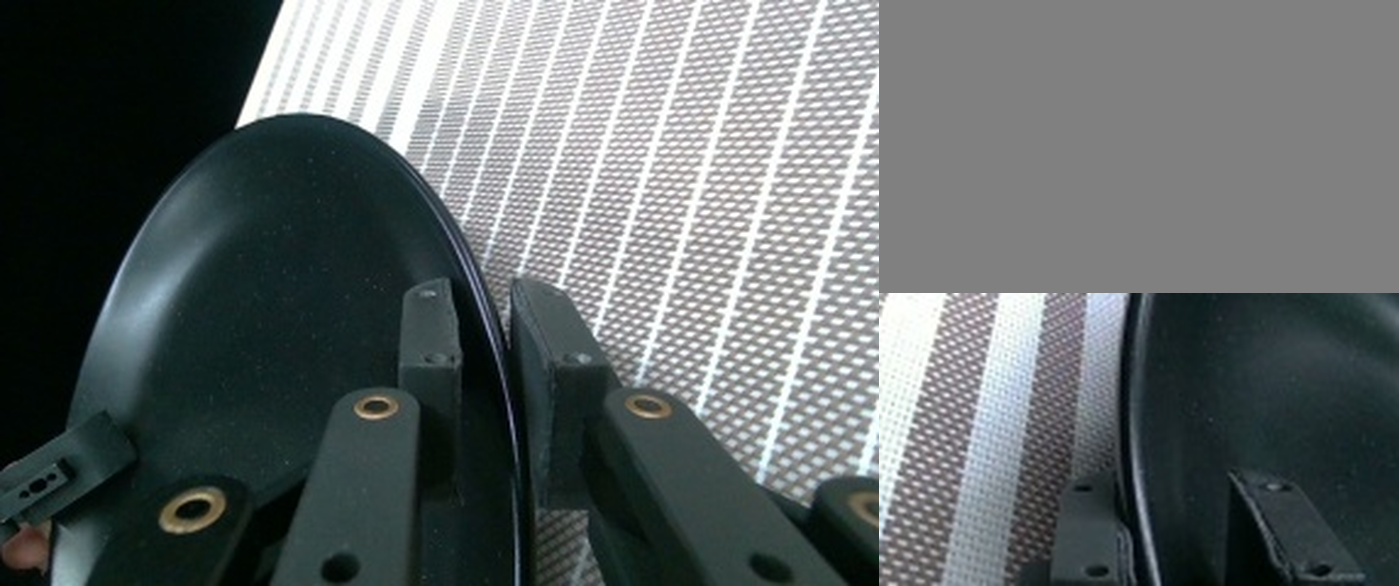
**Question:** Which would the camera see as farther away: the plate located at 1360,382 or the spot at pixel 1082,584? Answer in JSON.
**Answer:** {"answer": "plate located at 1360,382"}

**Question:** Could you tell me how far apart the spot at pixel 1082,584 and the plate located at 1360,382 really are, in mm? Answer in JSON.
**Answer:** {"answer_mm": 154}

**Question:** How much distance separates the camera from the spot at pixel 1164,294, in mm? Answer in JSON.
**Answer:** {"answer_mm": 130}

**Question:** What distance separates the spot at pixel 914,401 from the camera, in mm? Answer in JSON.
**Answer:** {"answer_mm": 127}

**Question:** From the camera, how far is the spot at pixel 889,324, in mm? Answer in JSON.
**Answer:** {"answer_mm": 132}

